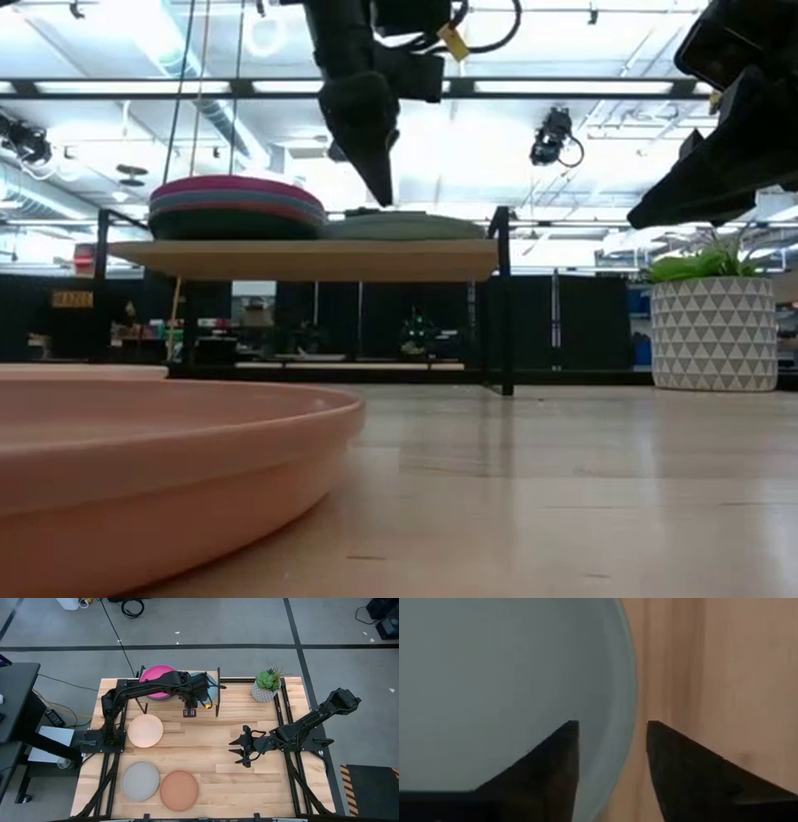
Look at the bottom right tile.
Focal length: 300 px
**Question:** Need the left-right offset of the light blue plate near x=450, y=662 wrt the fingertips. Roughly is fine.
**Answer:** 8 cm to the left

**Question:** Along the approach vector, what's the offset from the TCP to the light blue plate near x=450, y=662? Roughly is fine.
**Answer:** 5 cm

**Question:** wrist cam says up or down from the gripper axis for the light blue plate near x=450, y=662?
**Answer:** up

